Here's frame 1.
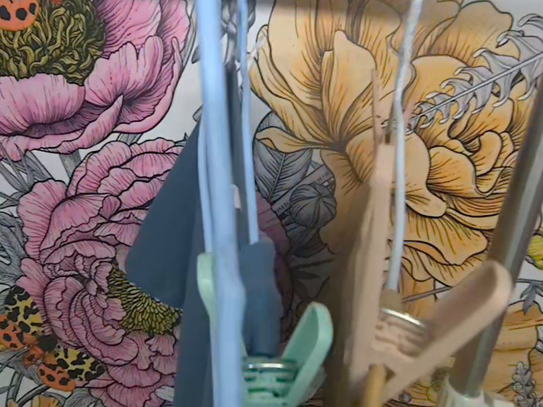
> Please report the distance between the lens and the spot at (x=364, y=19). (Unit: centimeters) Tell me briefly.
The distance between the lens and the spot at (x=364, y=19) is 45.0 cm.
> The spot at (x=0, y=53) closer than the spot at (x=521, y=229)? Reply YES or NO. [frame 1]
NO
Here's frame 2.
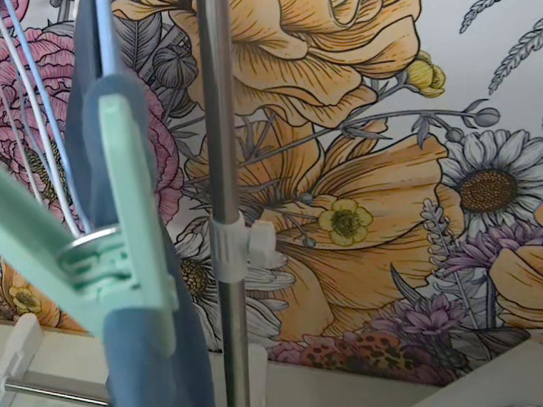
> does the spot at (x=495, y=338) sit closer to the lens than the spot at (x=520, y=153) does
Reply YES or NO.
NO
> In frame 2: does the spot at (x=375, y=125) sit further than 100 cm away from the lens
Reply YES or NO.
NO
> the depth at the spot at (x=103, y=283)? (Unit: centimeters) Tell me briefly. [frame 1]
The spot at (x=103, y=283) lies at roughly 54.7 cm from the camera.
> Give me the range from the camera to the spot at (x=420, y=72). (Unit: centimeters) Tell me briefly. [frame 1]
The z-distance from the camera to the spot at (x=420, y=72) is 46.9 cm.
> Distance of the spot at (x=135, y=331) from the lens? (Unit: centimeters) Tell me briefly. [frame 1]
Measured from the camera, the spot at (x=135, y=331) is 57.2 cm away.
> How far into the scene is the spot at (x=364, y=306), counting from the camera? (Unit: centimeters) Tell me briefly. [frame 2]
The spot at (x=364, y=306) lies at roughly 71.5 cm from the camera.
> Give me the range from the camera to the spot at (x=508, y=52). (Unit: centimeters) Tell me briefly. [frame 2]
Looking through the camera, the spot at (x=508, y=52) is about 51.3 cm away.
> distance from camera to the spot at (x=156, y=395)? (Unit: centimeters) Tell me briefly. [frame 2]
The spot at (x=156, y=395) appears at a camera distance of 8.0 cm.
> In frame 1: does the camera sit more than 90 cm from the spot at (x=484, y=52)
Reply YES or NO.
NO
